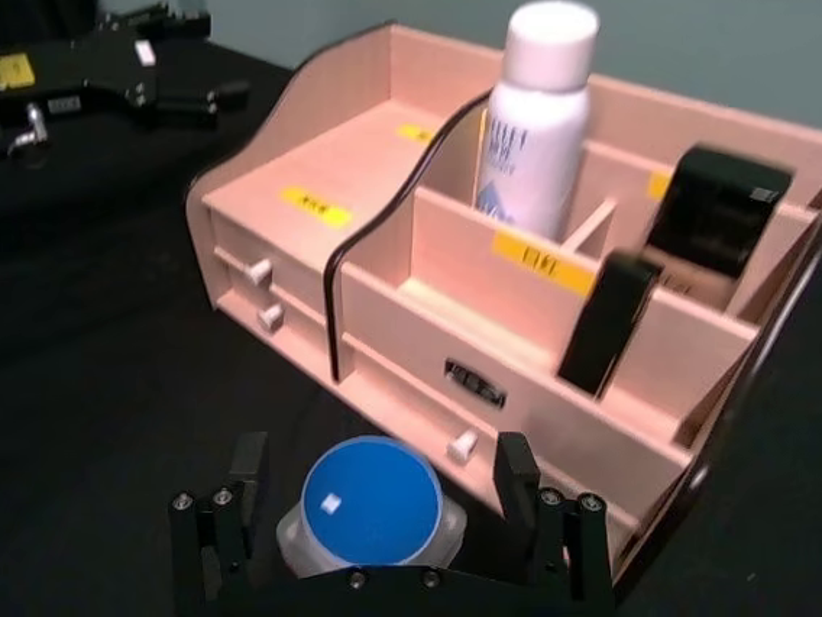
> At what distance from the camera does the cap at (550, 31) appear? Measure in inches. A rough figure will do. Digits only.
9
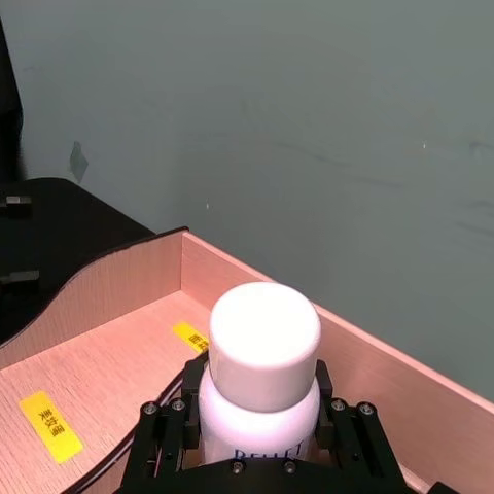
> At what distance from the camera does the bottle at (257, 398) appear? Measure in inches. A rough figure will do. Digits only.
4
